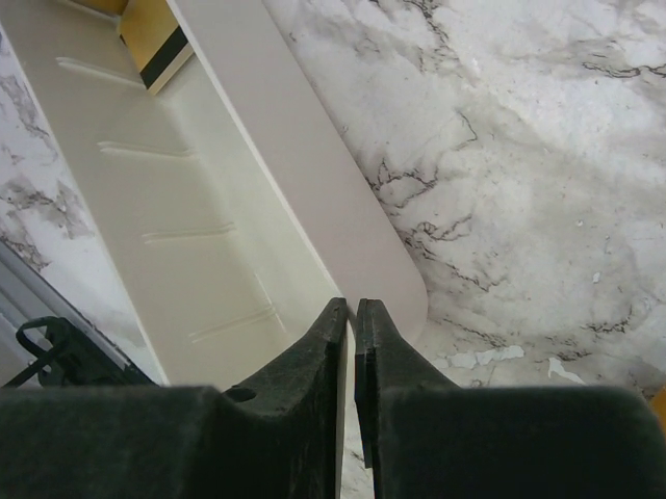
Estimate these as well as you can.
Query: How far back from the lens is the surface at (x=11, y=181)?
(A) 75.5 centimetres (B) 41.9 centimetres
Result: (B) 41.9 centimetres
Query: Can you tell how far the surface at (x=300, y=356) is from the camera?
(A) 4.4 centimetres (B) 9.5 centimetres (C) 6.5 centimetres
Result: (B) 9.5 centimetres
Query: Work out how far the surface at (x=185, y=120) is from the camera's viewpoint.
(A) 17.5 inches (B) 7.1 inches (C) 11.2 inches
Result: (C) 11.2 inches
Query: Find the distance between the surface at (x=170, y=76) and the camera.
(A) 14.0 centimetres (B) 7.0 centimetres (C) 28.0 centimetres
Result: (C) 28.0 centimetres
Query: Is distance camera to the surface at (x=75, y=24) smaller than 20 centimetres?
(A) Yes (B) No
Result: (B) No
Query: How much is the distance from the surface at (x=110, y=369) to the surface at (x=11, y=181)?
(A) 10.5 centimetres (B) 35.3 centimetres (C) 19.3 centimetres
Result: (C) 19.3 centimetres
